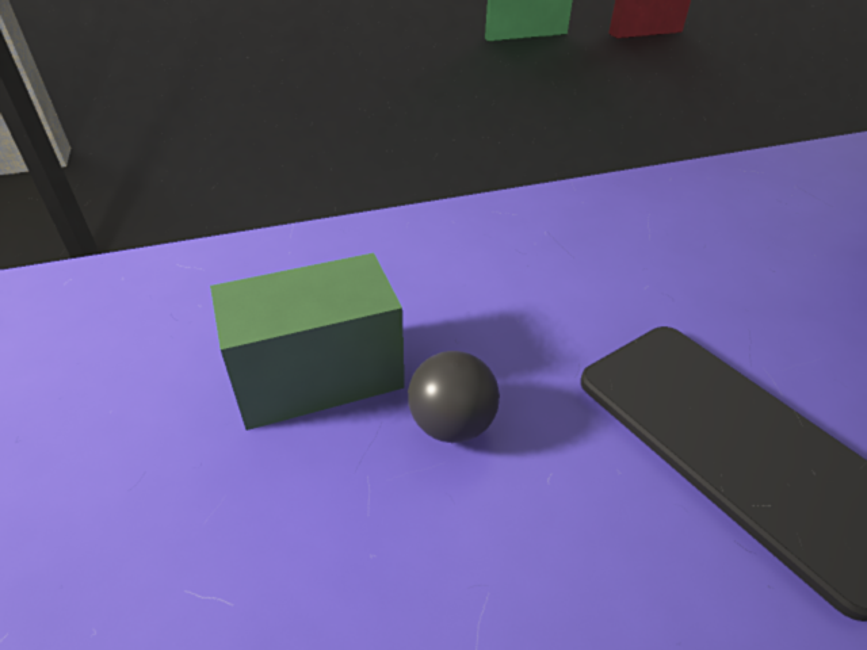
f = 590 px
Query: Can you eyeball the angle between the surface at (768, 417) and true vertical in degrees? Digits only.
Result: 90
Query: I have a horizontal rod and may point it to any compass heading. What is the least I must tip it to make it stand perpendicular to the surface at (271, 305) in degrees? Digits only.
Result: 90
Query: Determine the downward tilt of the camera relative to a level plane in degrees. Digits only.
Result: 42
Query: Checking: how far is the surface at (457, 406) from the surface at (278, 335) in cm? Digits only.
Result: 8
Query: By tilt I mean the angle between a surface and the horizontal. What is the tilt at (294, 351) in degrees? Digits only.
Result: 90
